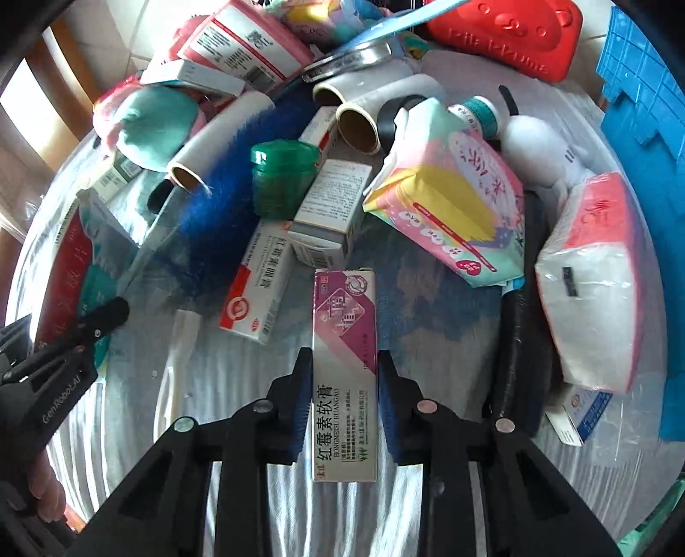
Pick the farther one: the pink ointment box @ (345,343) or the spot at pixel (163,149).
The spot at pixel (163,149)
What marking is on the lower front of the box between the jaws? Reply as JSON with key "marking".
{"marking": "barcode"}
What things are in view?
Medicine boxes, cardboard tubes, a green jar, tissue packs, a red case, a blue basket, gripper jaws
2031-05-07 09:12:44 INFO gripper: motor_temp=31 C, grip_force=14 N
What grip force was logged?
The logged grip force was 14 N.
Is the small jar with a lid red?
No, the small lidded jar is green.
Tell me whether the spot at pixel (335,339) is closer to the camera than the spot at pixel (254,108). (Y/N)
Y
